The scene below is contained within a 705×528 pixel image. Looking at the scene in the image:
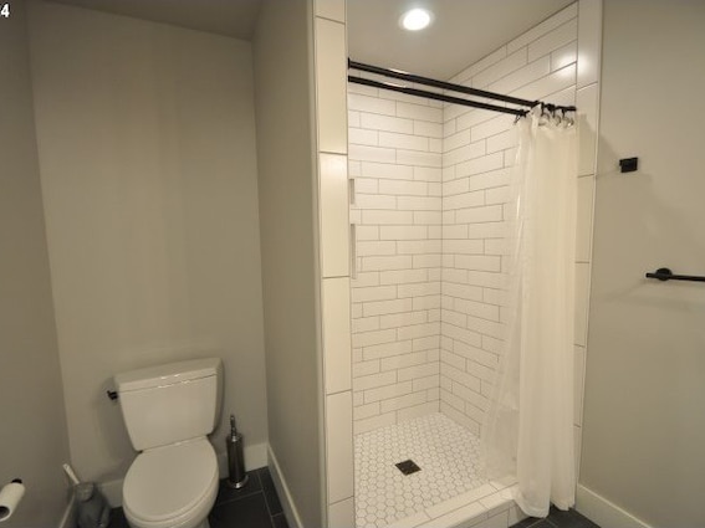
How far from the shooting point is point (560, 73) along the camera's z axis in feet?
5.25

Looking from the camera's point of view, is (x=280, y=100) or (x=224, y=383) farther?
(x=224, y=383)

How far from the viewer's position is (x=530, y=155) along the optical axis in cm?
148

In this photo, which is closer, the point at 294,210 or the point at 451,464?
the point at 294,210

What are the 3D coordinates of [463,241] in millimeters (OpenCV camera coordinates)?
(762, -155, 2216)

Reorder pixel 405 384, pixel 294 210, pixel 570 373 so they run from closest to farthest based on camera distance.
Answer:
pixel 294 210 → pixel 570 373 → pixel 405 384

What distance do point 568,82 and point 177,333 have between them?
240 cm

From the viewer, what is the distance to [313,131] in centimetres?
102

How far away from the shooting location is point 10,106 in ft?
4.18

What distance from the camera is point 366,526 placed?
4.96 ft

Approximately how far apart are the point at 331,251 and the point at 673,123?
140 cm

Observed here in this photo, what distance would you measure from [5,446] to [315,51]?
1.67m

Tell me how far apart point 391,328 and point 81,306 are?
1774 mm

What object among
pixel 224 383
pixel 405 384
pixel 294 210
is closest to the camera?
pixel 294 210

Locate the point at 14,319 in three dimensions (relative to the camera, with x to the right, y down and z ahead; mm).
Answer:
(-1269, 209, 1192)

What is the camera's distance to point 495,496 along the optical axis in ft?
5.06

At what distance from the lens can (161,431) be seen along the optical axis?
159 cm

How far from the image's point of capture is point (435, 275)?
2401mm

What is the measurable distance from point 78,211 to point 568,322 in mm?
2440

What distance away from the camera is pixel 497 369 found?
1621 mm

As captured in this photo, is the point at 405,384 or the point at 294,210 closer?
the point at 294,210

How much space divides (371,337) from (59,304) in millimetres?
1715

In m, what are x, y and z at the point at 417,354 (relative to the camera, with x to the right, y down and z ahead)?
(0.47, 0.67, 2.36)
